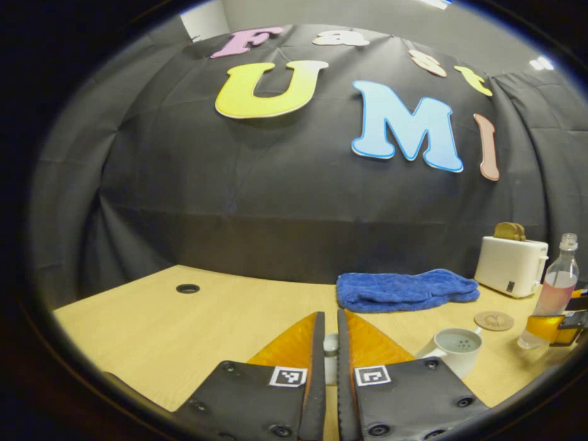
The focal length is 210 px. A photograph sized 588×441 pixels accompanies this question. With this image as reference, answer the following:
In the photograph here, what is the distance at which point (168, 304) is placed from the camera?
1.018ft

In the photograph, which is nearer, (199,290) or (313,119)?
(199,290)

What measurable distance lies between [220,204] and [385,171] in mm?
465

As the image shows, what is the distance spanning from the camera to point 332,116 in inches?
19.94

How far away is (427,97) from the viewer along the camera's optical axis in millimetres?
471

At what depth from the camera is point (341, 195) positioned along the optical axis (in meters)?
0.509

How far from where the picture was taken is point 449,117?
463 millimetres

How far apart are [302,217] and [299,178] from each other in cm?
11.6

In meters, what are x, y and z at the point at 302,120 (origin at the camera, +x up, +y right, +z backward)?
(0.325, 0.012, -0.512)

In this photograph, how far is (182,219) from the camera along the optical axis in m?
0.537

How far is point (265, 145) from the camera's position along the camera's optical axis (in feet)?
1.691

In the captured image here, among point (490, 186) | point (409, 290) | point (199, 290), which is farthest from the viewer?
point (490, 186)

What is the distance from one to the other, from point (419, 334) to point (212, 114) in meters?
0.813

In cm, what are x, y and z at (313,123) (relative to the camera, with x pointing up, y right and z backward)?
(31.3, 4.5, -51.0)

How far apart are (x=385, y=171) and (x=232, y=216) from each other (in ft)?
1.437

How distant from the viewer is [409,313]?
32.5 centimetres

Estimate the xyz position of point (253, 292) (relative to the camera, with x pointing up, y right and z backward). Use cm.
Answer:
(-19.0, -10.1, -44.4)

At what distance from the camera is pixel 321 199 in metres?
0.512

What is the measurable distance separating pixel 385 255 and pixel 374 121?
45.0cm

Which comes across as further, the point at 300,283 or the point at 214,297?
the point at 300,283

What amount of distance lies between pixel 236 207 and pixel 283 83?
47.4 centimetres

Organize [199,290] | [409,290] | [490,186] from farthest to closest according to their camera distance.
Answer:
1. [490,186]
2. [199,290]
3. [409,290]
